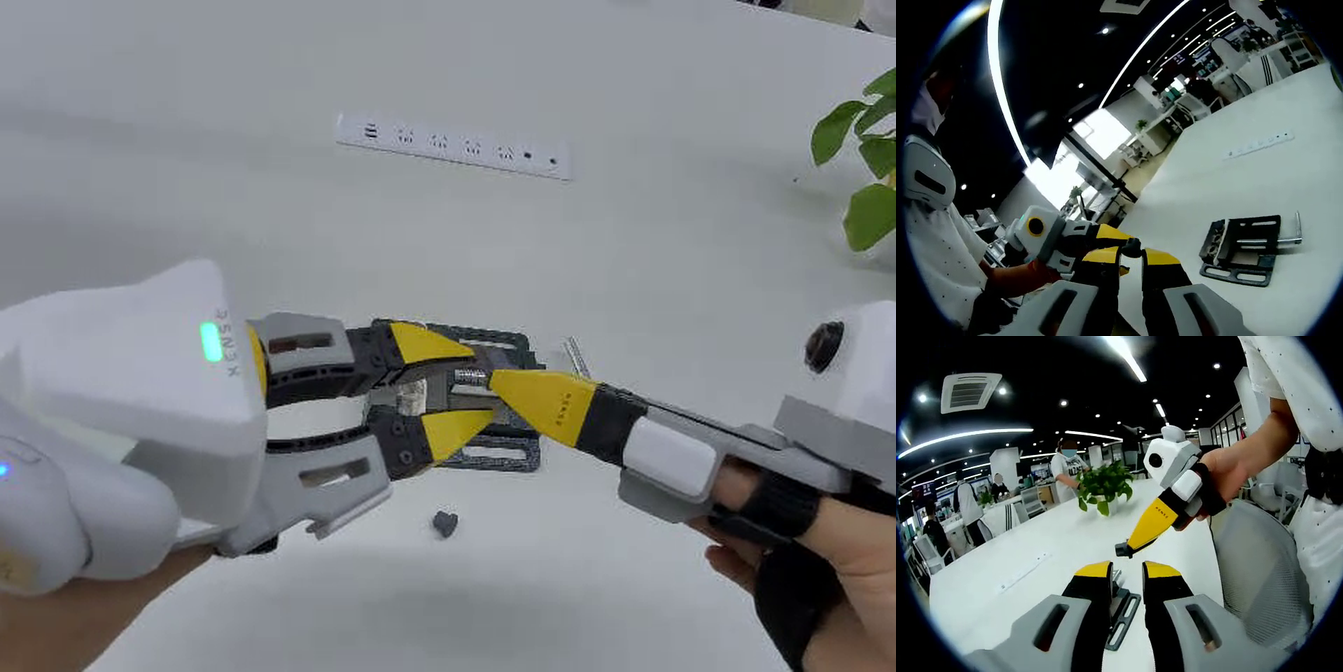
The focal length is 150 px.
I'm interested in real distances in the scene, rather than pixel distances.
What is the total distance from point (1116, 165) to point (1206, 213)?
4837 mm

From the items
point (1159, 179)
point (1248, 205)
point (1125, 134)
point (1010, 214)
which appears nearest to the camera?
point (1248, 205)

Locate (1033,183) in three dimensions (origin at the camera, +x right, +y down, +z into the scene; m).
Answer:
(-2.728, 0.167, 3.728)

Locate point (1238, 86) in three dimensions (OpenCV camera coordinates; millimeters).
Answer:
(2019, -1669, 1744)

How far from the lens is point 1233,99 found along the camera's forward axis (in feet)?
6.260

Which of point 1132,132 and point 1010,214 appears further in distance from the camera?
point 1132,132

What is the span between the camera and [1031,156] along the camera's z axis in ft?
12.391

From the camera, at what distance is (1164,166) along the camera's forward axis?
2.868 feet

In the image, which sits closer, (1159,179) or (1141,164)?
(1159,179)

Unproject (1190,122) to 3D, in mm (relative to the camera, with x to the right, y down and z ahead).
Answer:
(1885, -1643, 3929)

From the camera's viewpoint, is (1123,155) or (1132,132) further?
(1132,132)

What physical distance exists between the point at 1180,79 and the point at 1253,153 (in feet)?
14.647

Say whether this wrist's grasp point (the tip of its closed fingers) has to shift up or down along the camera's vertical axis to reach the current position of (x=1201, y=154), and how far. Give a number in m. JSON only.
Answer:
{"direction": "up", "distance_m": 0.170}

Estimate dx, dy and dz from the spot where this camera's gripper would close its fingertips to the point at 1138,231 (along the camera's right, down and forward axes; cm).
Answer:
(3.8, 14.5, 43.1)

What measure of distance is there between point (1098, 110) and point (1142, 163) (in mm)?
2697

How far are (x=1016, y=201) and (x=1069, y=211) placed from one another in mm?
1973

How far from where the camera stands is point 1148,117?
579.3cm

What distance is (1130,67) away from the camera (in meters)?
3.982

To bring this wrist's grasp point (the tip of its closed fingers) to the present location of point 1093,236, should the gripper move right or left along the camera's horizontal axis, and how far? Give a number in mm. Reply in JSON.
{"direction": "left", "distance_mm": 47}

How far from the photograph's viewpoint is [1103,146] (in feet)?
16.595

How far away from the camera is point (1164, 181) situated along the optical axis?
0.722m

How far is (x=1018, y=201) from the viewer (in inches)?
133.63

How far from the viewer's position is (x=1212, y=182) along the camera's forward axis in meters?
0.425

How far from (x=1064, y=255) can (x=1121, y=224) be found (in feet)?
1.817

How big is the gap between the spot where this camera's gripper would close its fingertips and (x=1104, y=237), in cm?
4.8

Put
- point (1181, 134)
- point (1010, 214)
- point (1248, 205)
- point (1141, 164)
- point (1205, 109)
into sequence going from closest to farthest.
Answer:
1. point (1248, 205)
2. point (1181, 134)
3. point (1205, 109)
4. point (1010, 214)
5. point (1141, 164)

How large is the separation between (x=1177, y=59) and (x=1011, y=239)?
3.324 meters
